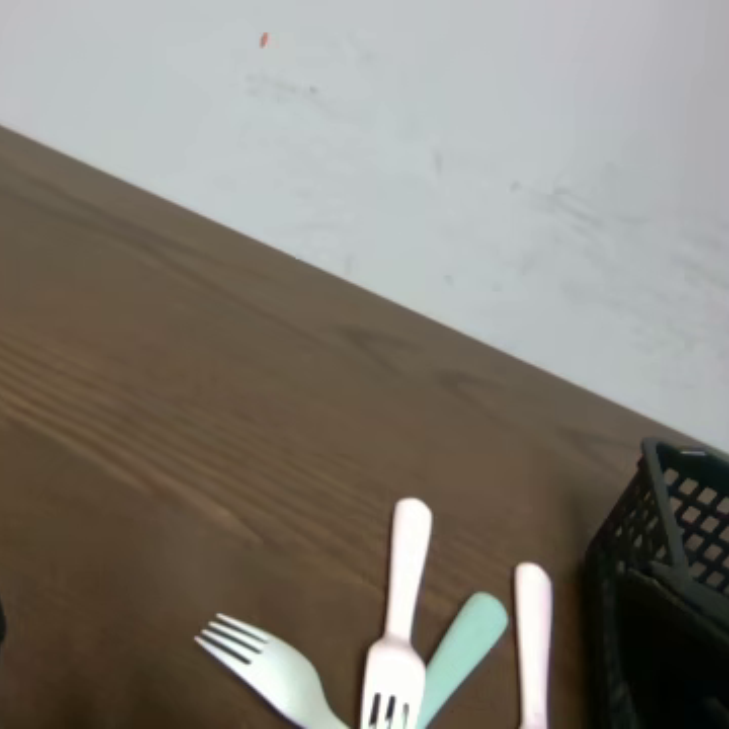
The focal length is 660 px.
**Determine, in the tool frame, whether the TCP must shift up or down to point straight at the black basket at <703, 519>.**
down

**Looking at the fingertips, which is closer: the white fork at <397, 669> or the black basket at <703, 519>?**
white fork

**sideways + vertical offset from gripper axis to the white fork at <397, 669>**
right 0.045 m, then down 0.185 m

